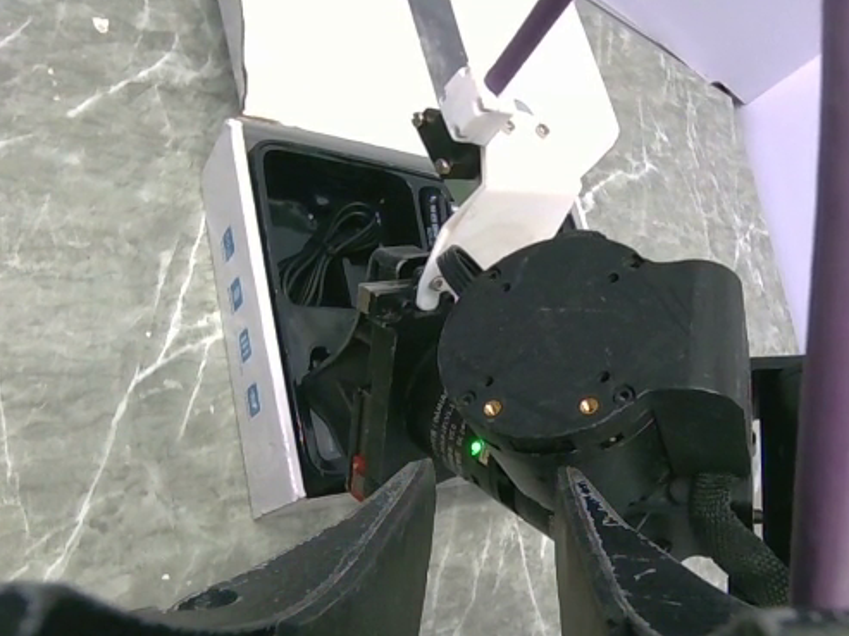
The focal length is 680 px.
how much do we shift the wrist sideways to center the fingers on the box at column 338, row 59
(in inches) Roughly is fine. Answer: 4 to the left
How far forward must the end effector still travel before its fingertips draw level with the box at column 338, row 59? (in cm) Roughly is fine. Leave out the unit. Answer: 34
